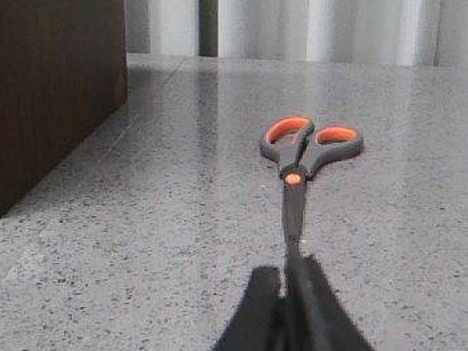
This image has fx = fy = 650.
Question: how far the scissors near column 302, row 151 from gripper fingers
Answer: about 0.377m

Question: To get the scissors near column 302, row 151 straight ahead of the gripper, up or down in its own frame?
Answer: down

